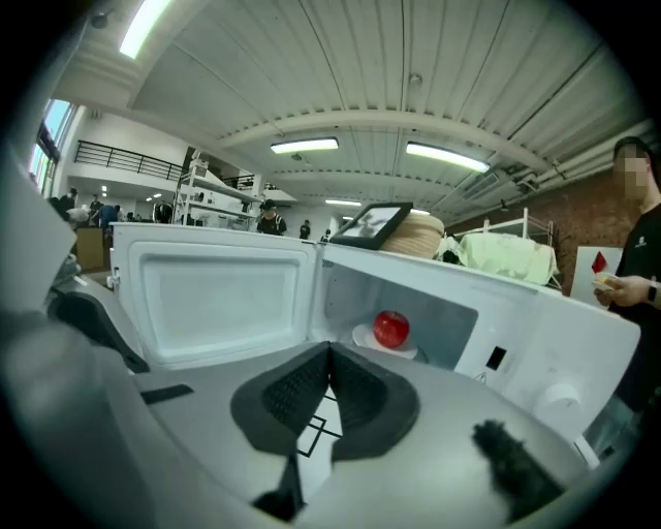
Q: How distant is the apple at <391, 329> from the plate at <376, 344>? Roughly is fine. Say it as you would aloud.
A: fifty-one millimetres
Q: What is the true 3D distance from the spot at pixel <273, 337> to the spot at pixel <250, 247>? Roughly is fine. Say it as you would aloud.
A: one hundred ninety-three millimetres
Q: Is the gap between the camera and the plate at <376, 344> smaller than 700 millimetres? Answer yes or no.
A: yes
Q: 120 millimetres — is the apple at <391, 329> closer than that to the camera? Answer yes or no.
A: no
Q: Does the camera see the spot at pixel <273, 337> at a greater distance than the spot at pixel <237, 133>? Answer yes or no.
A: no
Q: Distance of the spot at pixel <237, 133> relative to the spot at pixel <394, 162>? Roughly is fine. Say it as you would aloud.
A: two thousand eight hundred sixty-two millimetres
